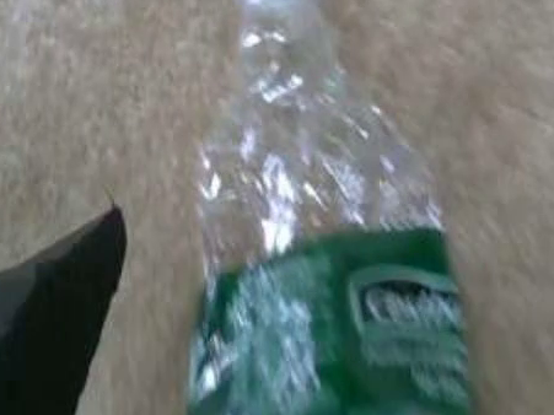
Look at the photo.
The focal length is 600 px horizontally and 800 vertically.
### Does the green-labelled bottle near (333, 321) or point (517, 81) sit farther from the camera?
point (517, 81)

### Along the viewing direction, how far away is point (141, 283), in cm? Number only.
23.5

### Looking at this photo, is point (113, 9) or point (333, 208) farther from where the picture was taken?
point (113, 9)

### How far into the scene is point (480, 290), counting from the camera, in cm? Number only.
20.4

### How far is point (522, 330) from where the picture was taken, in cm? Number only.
19.5

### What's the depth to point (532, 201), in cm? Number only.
21.1

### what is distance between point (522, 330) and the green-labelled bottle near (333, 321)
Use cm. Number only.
6.7

